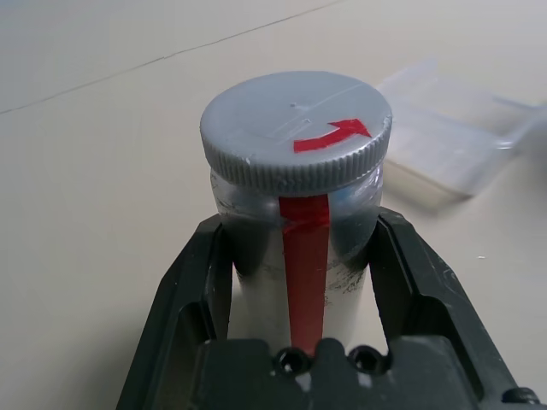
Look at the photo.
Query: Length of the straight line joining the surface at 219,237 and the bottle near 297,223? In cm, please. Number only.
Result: 2.8
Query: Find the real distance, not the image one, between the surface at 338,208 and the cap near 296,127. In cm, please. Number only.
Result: 2.2
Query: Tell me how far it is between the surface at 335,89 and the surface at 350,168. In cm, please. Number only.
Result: 2.9
